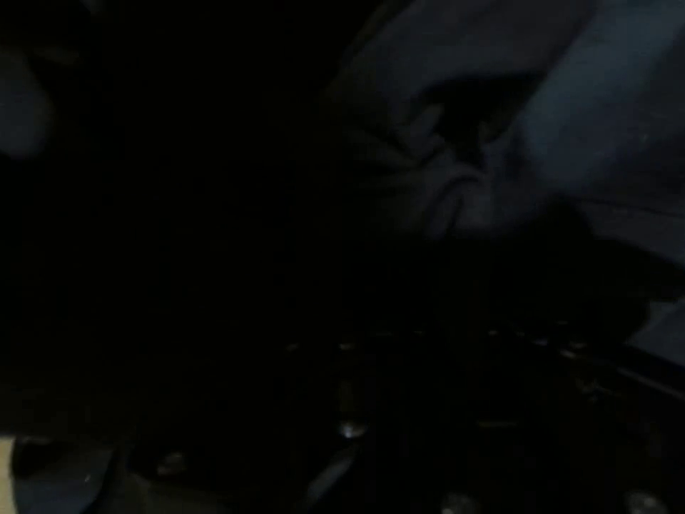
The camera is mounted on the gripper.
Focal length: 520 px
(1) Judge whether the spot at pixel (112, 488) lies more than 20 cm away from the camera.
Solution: No
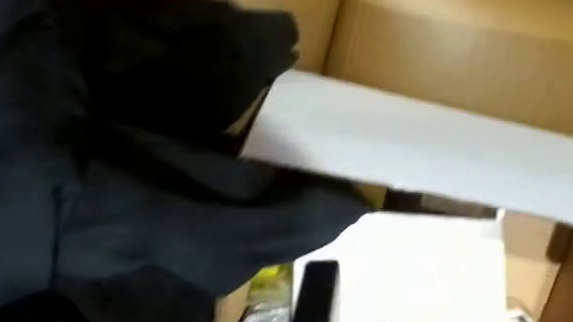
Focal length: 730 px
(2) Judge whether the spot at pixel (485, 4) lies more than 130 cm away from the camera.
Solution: No
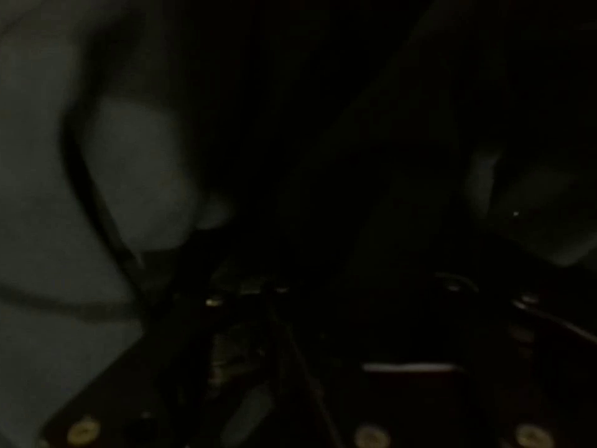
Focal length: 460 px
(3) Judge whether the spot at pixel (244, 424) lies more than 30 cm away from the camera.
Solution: No
